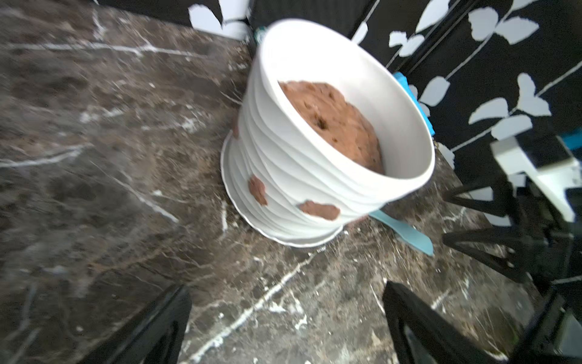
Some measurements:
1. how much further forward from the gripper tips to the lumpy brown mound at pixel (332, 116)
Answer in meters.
Approximately 0.20 m.
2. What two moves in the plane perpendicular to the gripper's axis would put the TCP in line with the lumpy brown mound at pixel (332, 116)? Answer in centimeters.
Right by 6 cm / up by 3 cm.
